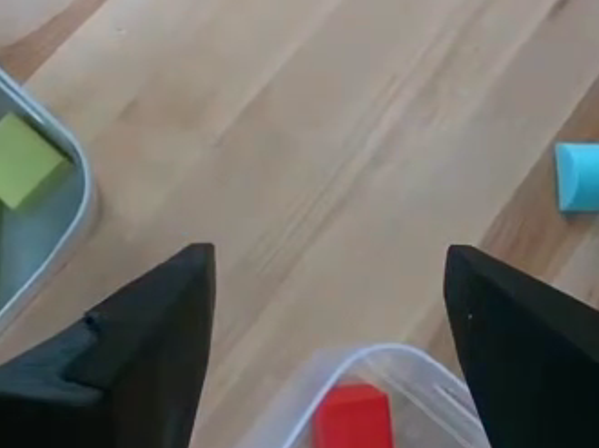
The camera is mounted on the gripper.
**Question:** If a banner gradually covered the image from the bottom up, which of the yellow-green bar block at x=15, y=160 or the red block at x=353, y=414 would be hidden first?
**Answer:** The red block

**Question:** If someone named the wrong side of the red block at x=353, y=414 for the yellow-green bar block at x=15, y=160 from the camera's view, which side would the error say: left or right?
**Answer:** Right

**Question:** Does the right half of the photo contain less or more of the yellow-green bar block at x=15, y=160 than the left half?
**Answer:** Less

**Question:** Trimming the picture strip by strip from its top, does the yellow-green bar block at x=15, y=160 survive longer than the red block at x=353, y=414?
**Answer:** No

